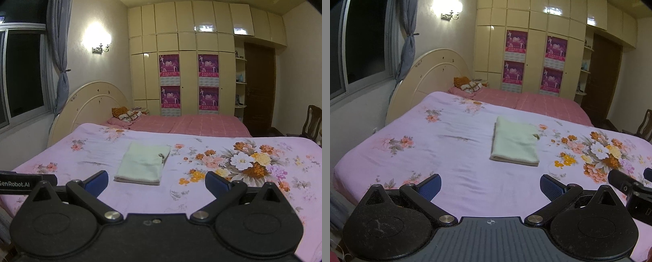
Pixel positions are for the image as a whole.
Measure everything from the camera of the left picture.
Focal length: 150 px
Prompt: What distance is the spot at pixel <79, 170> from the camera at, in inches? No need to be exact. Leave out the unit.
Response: 24

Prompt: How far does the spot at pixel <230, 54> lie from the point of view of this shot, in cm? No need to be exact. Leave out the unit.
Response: 229

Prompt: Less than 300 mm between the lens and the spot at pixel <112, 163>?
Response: No.

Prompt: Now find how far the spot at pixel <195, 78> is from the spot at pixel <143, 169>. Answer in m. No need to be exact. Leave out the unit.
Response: 2.51

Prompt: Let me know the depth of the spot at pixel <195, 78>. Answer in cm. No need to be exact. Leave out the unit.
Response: 263

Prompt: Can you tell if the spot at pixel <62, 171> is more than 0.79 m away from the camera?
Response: No.

